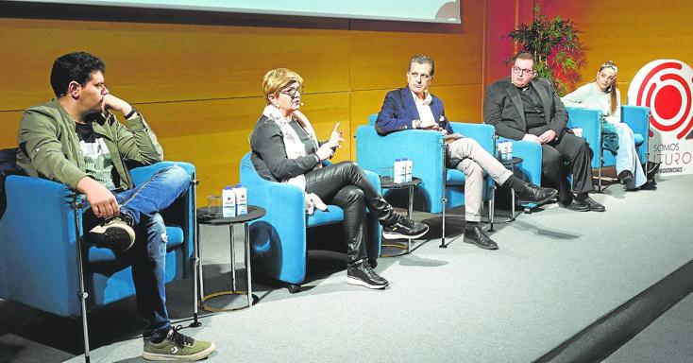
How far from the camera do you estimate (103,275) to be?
306 centimetres

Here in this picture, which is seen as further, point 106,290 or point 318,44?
point 318,44

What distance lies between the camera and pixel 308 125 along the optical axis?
4324mm

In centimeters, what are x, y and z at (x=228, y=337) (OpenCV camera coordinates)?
(-52, 69, 330)

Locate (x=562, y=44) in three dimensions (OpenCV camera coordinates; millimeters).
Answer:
(2347, -1484, 8125)

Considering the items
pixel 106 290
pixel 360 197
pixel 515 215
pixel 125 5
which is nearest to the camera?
pixel 106 290

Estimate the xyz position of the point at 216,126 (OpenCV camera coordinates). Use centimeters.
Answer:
(-97, -41, 556)

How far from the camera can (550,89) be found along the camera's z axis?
6254 mm

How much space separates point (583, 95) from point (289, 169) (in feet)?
13.3

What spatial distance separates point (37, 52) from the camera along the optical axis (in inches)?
175

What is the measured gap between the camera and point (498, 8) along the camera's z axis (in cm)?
829

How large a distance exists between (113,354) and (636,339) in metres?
2.27

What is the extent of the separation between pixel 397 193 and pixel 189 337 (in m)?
2.30

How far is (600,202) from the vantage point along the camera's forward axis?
6332 millimetres

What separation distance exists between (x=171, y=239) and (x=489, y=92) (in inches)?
138

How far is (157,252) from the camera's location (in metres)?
3.06

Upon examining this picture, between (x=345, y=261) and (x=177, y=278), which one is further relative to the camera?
(x=345, y=261)

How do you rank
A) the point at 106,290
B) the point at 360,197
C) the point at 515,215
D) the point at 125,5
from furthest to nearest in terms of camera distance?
the point at 515,215, the point at 125,5, the point at 360,197, the point at 106,290

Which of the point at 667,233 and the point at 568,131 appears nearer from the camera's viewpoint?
the point at 667,233

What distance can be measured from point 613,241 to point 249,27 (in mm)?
3042

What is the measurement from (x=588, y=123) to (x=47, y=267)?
16.5 feet

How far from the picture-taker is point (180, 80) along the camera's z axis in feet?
17.3

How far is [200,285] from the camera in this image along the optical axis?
150 inches
